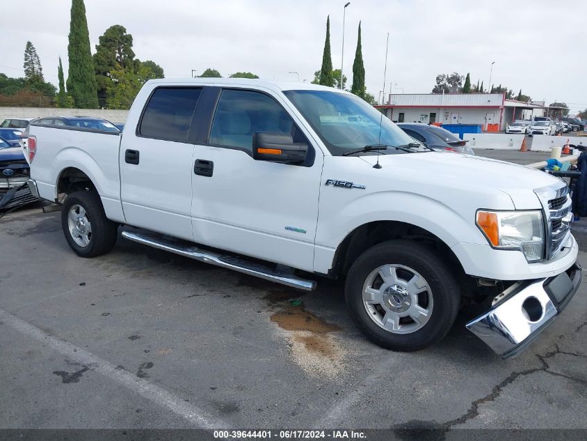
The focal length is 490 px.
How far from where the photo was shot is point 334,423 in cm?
287

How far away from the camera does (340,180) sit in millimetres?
3709

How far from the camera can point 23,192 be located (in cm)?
846

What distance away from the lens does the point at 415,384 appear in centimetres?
329

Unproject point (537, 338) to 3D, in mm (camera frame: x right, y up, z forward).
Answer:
(1960, -948, 3966)

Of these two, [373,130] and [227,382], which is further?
[373,130]

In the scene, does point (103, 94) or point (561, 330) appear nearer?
point (561, 330)

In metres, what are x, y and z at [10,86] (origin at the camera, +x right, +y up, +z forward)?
(-29.53, 14.02, 51.64)

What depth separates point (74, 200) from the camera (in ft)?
19.0

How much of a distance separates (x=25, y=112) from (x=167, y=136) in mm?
30568

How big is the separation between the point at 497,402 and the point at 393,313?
90 cm

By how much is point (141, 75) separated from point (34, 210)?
35197 mm

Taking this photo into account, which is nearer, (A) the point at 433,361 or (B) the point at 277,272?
(A) the point at 433,361

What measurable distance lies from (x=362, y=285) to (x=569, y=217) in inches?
69.0

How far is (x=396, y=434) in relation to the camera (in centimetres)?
279

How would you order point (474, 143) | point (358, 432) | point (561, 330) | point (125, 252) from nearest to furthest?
point (358, 432) → point (561, 330) → point (125, 252) → point (474, 143)

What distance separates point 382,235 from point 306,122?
1.09 meters

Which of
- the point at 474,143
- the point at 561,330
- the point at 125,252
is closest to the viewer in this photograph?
the point at 561,330

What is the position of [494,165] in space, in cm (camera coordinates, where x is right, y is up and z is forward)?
(161, 44, 397)

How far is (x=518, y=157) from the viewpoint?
74.3ft

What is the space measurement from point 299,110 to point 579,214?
4.48 m

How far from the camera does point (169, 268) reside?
5655 millimetres

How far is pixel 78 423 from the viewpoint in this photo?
2835 mm
